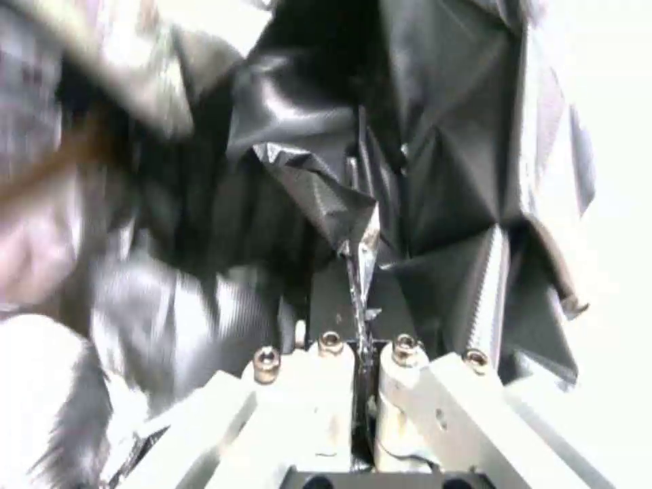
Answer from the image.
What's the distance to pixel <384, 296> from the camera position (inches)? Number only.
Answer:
4.4
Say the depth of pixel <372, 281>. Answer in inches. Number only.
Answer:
4.5
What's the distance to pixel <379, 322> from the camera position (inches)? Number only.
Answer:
4.1
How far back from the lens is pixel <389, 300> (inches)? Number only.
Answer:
4.3
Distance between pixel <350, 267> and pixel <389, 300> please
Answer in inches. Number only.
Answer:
0.7
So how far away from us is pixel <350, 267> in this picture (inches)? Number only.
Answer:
4.6
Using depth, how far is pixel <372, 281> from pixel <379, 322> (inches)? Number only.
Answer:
0.5
